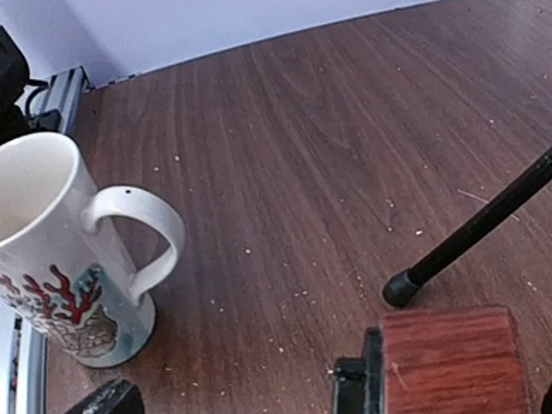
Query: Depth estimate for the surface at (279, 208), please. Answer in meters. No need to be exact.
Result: I'd say 0.38 meters.
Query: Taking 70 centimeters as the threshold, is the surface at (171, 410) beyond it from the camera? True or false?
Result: False.
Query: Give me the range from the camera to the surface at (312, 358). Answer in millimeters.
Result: Estimated at 289 millimeters.
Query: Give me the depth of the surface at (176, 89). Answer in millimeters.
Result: Maybe 542 millimeters.
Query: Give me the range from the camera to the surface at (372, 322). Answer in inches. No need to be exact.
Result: Its depth is about 12 inches.
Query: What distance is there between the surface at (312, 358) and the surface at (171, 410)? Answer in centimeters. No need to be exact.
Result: 9 centimeters
